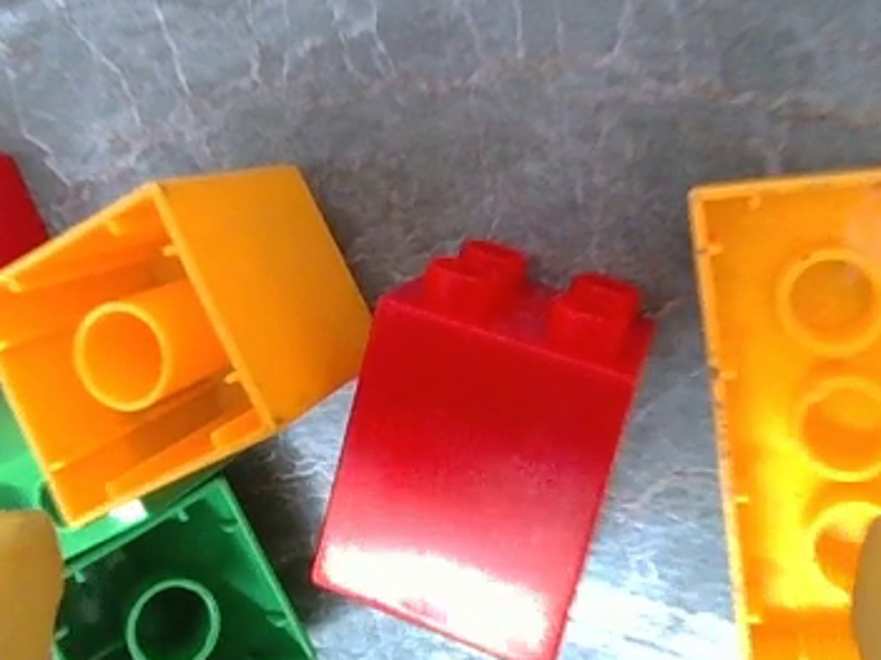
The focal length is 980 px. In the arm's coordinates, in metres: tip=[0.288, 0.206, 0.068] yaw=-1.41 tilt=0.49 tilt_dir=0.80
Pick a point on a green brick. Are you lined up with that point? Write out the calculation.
Green brick: pixel (176, 621)
Where the gripper would land: (515, 486)
Gap right in the image ≈ -0.057 m
Gap up in the image ≈ -0.032 m
Image right, in the arm's axes = (cos(yaw), sin(yaw)) = (cos(-1.41), sin(-1.41)) = (0.160, -0.987)
Image up, in the arm's axes = (-sin(yaw), cos(yaw)) = (0.987, 0.160)
Move = gap right × image right + gap up × image up = -0.057 × (0.160, -0.987) + (-0.032) × (0.987, 0.160) = (-0.041, 0.051) m
Goal = tip + move = (0.288, 0.206) + (-0.041, 0.051) = (0.247, 0.257) m
Distance to move = √((-0.041)² + 0.051²) = 0.065 m
Lined up (within 0.02 m)? 0.065 ≥ 0.02, so no
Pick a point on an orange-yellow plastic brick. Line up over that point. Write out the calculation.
Orange-yellow plastic brick: pixel (834, 277)
Where the gripper would land: (515, 486)
Gap right in the image ≈ 0.035 m
Gap up in the image ≈ 0.023 m
Image right, in the arm's axes = (cos(yaw), sin(yaw)) = (cos(-1.41), sin(-1.41)) = (0.160, -0.987)
Image up, in the arm's axes = (-sin(yaw), cos(yaw)) = (0.987, 0.160)
Move = gap right × image right + gap up × image up = 0.035 × (0.160, -0.987) + 0.023 × (0.987, 0.160) = (0.028, -0.031) m
Goal = tip + move = (0.288, 0.206) + (0.028, -0.031) = (0.316, 0.175) m
Distance to move = √(0.028² + (-0.031)²) = 0.042 m
Lined up before the move (within 0.02 m)? 0.042 ≥ 0.02, so no
